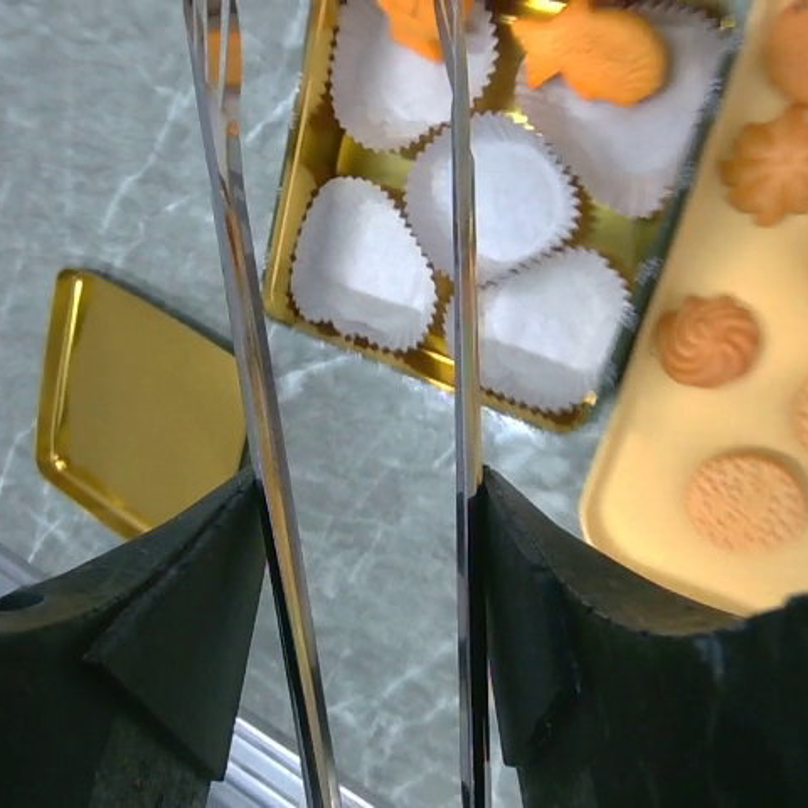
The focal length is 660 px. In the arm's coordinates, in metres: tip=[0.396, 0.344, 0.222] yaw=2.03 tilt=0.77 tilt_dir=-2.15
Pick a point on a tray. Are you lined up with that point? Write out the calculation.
Tray: pixel (667, 428)
Spot straight below the gripper: (559, 358)
Offset right in the picture ≈ 0.049 m
Offset up in the picture ≈ -0.031 m
Picture right, in the arm's axes = (cos(yaw), sin(yaw)) = (cos(2.03), sin(2.03)) = (-0.443, 0.896)
Picture up, in the arm's axes = (-sin(yaw), cos(yaw)) = (-0.896, -0.443)
Move = offset right · picture right + offset up · picture up = 0.049 · (-0.443, 0.896) + (-0.031) · (-0.896, -0.443) = (0.006, 0.058) m
Target = tip + move = (0.396, 0.344) + (0.006, 0.058) = (0.402, 0.402) m
Distance to move = √(0.006² + 0.058²) = 0.058 m
Lined up (within 0.02 m)? 0.058 ≥ 0.02, so no
